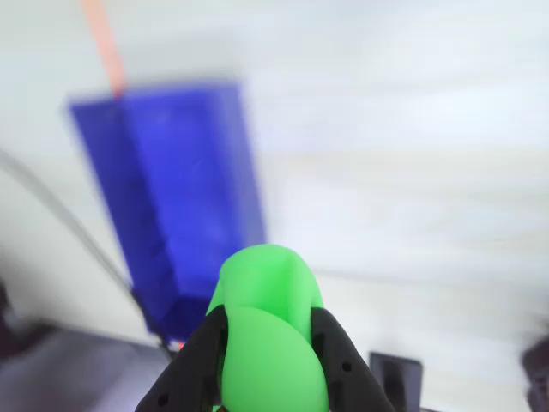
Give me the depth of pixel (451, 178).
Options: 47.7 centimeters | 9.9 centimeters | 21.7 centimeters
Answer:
21.7 centimeters
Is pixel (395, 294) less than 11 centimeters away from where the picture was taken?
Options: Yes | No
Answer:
No
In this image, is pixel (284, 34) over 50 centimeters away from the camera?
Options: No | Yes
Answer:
No
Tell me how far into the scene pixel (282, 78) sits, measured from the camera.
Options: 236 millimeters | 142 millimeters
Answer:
236 millimeters
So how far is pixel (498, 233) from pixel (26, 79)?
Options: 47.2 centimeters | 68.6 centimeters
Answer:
47.2 centimeters
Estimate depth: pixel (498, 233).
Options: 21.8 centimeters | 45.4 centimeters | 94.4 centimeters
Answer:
21.8 centimeters
